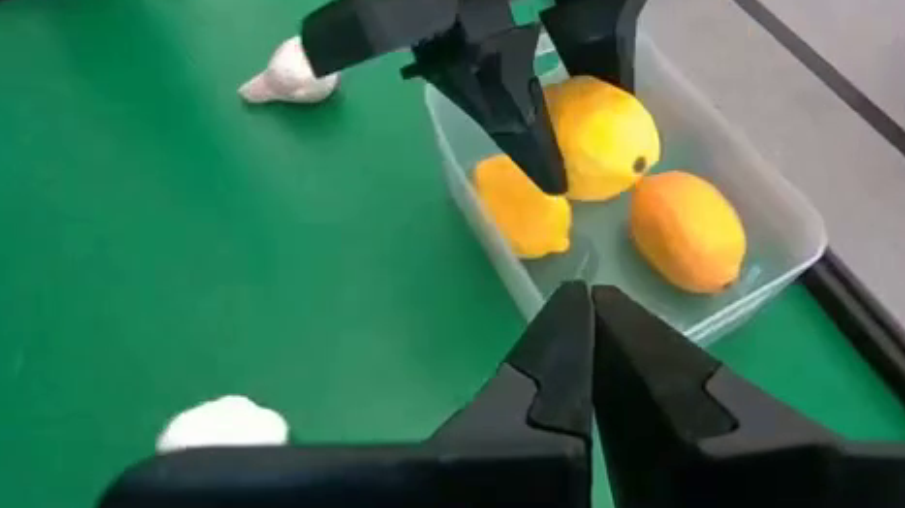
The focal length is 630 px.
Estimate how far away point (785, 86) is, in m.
1.645
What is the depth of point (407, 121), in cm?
43.8
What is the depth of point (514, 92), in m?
0.240
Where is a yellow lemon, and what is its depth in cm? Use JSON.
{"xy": [601, 121], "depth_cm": 26.7}
